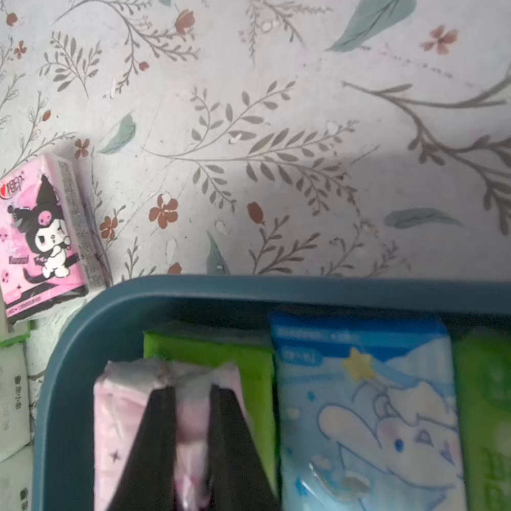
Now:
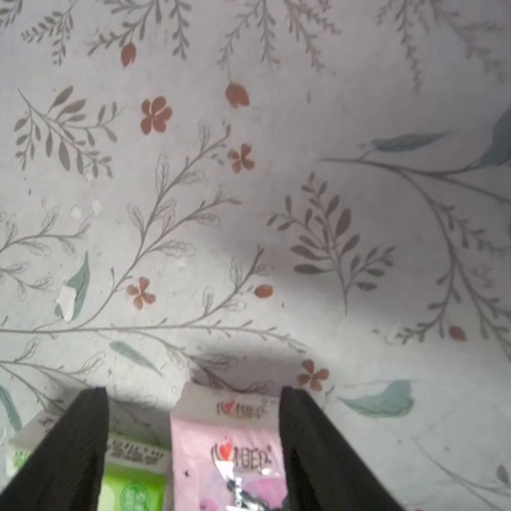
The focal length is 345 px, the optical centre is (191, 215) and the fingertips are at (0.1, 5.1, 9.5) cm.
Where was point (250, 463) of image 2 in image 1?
[20, 191]
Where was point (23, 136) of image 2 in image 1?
out of view
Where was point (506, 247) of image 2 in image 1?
out of view
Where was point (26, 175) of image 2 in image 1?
out of view
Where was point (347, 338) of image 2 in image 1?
[92, 111]
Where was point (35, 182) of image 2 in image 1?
out of view
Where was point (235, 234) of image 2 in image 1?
[27, 93]
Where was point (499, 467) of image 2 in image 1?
[192, 131]
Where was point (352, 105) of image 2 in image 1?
out of view
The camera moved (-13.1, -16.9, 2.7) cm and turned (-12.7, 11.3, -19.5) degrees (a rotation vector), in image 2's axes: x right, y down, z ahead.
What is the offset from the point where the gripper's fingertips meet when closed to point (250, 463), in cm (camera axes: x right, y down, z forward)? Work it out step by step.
Match in image 1: (20, 191)
Lens distortion: small
With the camera's turn undone = (20, 191) rotated by (12.7, -11.3, 19.5) degrees = (-53, 23)
Shift in y = 23 − 463 = -440 px
Pixels from centre = 23 − 215 = -192 px
Depth = (focal length × move down − pixels from centre × move ahead) / shift = (345 × (-16.9) − (-192) × 2.7) / (-440) = (-5830.5 − (-518.4)) / (-440) = -5312.1 / (-440) = 12.1 cm
Right of the camera ≈ 2.1 cm
Down from the camera ≈ 8.1 cm
From the fingertips = (right, down, depth) − fingertips = (2.1, 8.1, 12.1) − (0.1, 5.1, 9.5) = (2.0, 3.0, 2.6) cm
Between the fingers? no
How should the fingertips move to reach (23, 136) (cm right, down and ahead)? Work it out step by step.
Match in image 1: out of view, so can't triangulate
Estimated depth ≈ 18.1 cm
Right of the camera ≈ -8.8 cm
Down from the camera ≈ -3.9 cm
From the fingertips = (right, down, depth) − fingertips = (-8.8, -3.9, 18.1) − (0.1, 5.1, 9.5) = (-8.9, -9.0, 8.6) cm
Between the fingers? no
